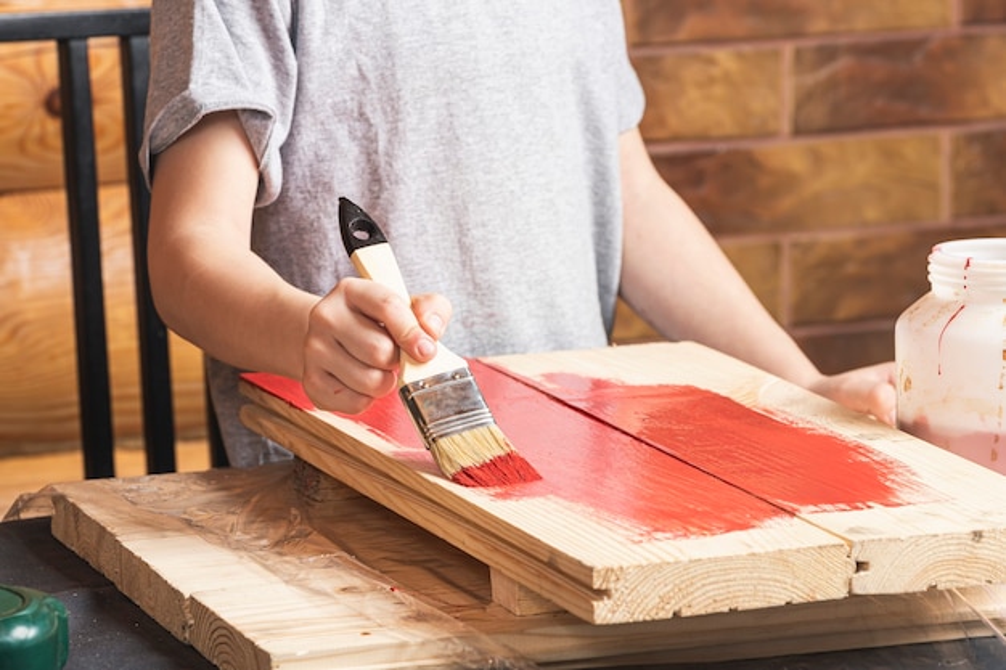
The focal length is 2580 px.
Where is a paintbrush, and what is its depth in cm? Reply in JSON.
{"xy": [436, 381], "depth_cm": 154.6}
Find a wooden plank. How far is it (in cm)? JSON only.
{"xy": [576, 529], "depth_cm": 143.7}
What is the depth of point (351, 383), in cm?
158.9
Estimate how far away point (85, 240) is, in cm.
216.2
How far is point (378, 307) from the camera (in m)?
1.55
